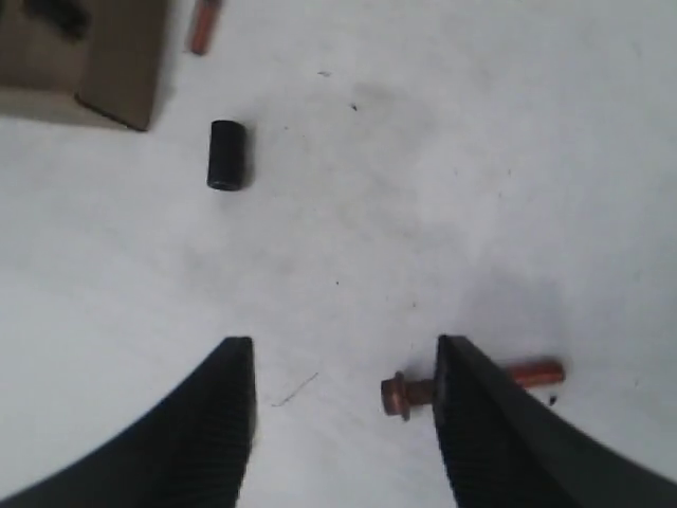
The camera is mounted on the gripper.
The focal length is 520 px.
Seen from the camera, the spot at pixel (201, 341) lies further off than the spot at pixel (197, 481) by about 19.0 cm.
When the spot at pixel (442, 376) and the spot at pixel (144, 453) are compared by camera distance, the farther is the spot at pixel (442, 376).
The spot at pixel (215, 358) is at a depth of 10.3 cm.
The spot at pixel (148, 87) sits 28.8 cm from the camera.
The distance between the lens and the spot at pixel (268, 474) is 24.4 cm.
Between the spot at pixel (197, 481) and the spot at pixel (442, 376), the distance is 5.3 cm.
